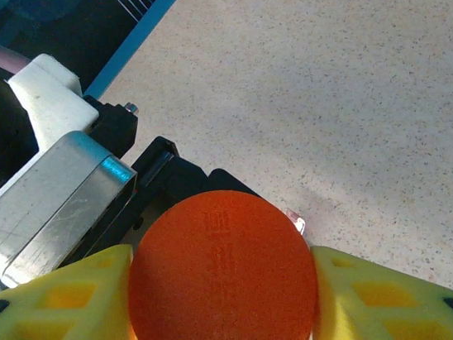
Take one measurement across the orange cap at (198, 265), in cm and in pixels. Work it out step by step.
True size ≈ 4.5 cm
Opposite edges: (131, 265), (313, 265)
Apparent size = 313 - 131 = 182 px
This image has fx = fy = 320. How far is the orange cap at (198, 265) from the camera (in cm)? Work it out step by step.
Distance from the camera = focal length × true size / apparent size = 320 × 4.5 / 182 = 7.9 cm
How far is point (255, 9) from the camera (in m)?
0.573
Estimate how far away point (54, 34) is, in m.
0.630
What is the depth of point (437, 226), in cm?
32.2
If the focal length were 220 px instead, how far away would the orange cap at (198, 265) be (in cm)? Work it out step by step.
Distance from the camera = focal length × true size / apparent size = 220 × 4.5 / 182 = 5.4 cm
